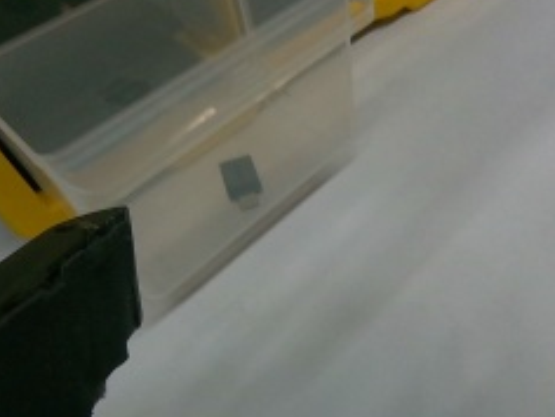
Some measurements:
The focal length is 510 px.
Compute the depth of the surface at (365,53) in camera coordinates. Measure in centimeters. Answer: 31.2 cm or so.
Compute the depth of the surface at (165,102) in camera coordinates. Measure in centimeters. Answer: 14.4 cm or so.
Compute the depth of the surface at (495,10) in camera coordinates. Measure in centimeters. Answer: 31.8 cm or so.
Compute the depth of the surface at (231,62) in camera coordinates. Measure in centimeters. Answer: 15.0 cm or so.
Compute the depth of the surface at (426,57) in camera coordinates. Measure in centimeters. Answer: 30.0 cm or so.
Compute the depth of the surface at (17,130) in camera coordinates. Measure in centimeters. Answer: 21.3 cm or so.
